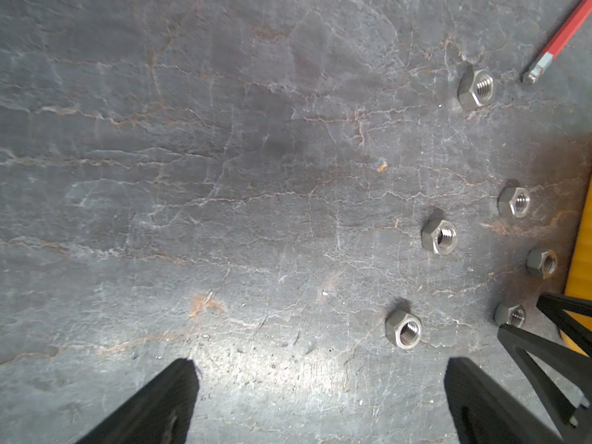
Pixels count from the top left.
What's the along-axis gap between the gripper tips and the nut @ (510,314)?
4.3 inches

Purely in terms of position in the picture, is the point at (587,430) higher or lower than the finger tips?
Lower

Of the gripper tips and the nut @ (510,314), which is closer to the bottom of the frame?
The gripper tips

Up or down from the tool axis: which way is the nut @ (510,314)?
Down

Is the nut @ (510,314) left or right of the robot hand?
Right

